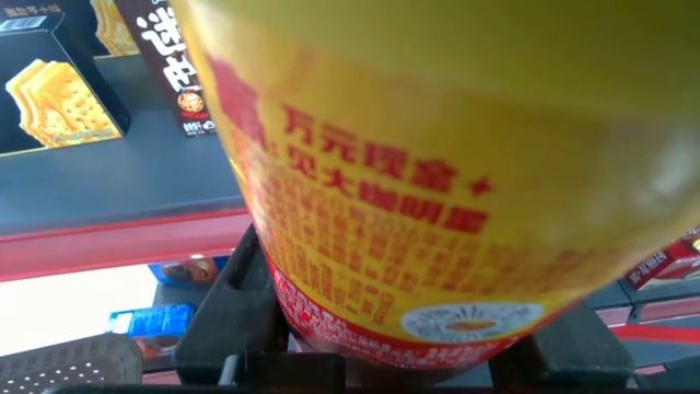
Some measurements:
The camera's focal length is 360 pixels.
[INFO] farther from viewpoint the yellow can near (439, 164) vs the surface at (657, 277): The surface at (657, 277).
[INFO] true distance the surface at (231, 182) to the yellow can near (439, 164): 0.292 m.
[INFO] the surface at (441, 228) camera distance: 0.039 m.
